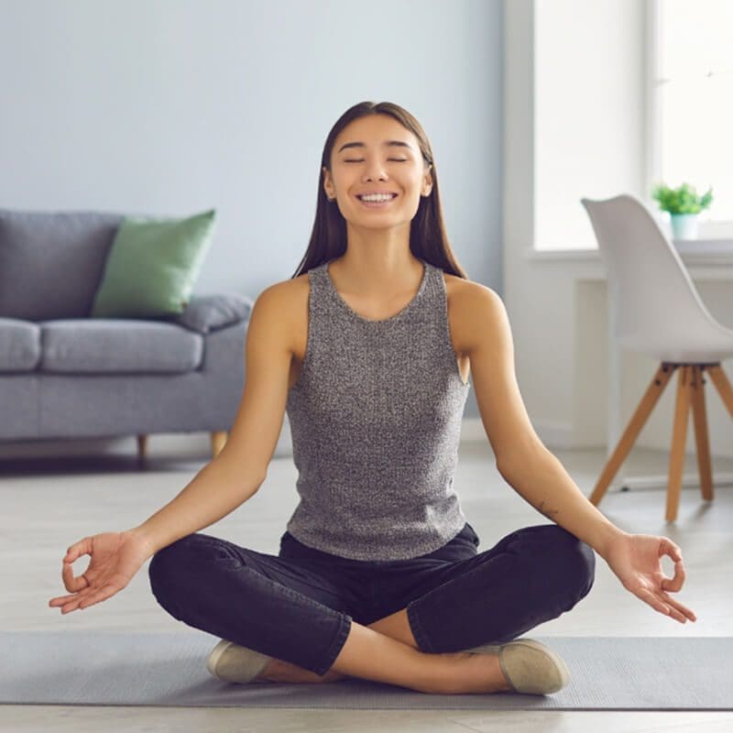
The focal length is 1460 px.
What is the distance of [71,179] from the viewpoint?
5164 millimetres

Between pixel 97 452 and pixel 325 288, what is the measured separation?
338 centimetres

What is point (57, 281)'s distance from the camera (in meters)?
4.92

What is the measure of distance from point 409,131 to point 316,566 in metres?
0.60

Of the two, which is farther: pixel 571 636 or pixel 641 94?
pixel 641 94

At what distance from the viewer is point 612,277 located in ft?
12.4

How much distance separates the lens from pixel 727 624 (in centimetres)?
232

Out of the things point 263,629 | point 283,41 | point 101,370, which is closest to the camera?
point 263,629

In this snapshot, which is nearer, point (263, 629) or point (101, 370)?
point (263, 629)

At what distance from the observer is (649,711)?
1785mm

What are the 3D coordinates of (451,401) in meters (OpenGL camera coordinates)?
(0.11, -0.05, -1.97)

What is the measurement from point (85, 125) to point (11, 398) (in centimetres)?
116

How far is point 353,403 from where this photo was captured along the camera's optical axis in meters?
1.94

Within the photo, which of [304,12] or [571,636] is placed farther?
[304,12]

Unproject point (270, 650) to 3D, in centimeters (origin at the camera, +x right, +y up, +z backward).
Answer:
(-12, -35, -181)

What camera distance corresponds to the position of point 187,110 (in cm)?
532

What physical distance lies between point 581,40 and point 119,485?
2525 millimetres

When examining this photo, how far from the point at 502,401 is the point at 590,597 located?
2.49ft

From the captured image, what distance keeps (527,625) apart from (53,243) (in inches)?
136

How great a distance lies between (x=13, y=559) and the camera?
9.85 ft

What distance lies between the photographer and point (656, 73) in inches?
217

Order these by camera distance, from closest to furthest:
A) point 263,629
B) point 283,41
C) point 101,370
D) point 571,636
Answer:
point 263,629, point 571,636, point 101,370, point 283,41

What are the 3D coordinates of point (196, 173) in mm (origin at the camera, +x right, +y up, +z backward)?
(-620, 704, -5344)
